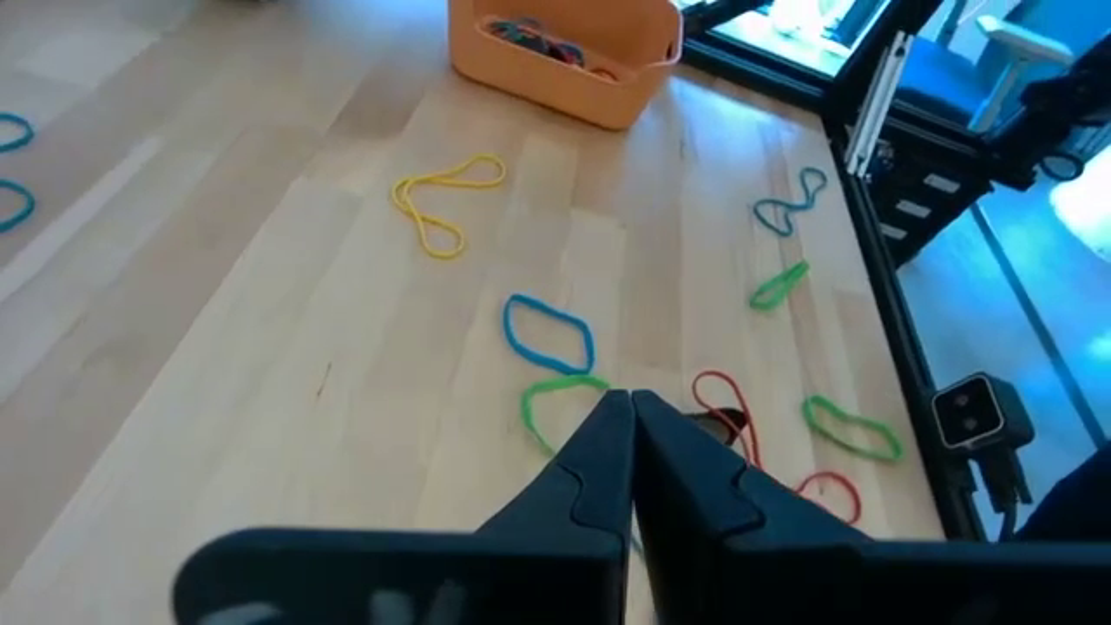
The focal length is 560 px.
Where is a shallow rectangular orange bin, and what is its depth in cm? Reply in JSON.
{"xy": [627, 32], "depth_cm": 55.9}
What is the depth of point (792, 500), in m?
0.064
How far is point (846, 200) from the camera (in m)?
0.583
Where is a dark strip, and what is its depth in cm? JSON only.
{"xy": [1078, 400], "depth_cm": 190.0}
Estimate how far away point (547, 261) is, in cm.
39.7
